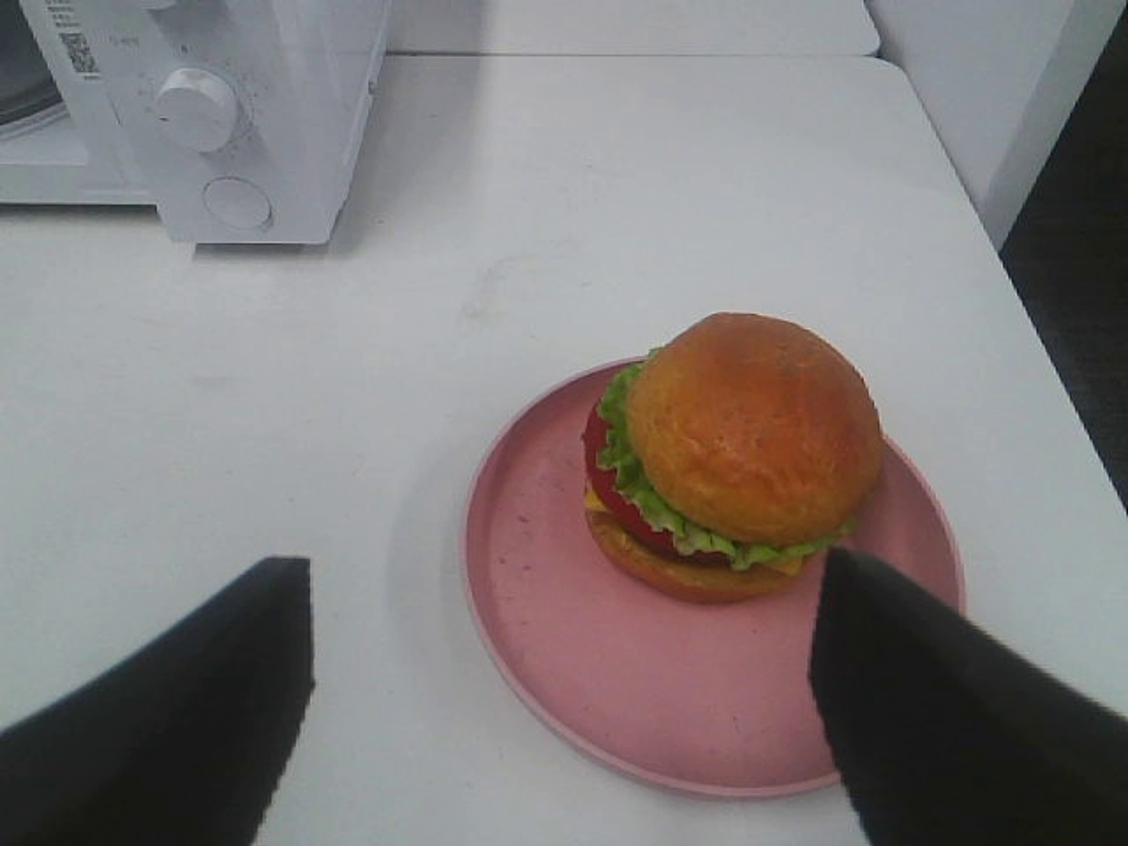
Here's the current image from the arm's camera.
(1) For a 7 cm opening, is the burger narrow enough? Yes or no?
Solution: no
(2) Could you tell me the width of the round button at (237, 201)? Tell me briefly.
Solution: Probably around 3.5 cm.
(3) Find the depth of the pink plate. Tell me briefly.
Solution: 35.4 cm, roughly.
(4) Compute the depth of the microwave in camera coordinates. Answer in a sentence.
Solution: The depth is 43.2 cm.
